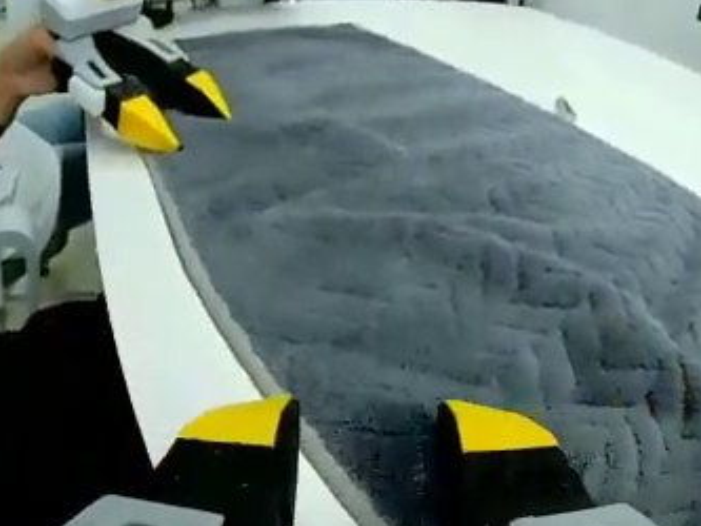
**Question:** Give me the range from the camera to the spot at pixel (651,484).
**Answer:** 4.4 inches

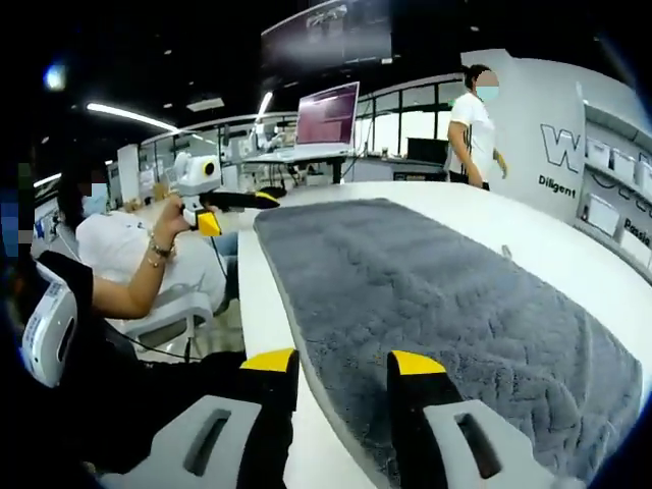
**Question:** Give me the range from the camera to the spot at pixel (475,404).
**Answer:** 2.0 inches

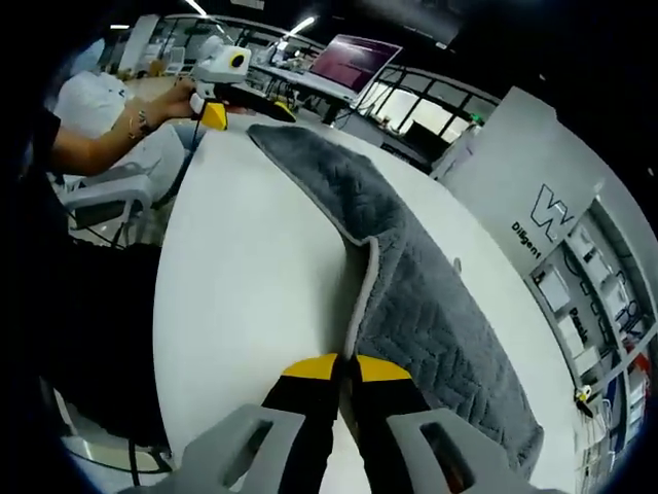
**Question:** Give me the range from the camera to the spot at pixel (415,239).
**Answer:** 12.0 inches

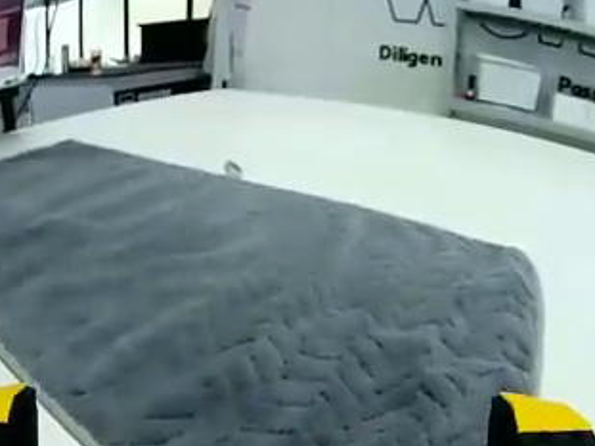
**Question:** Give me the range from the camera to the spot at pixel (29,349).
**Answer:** 7.6 inches

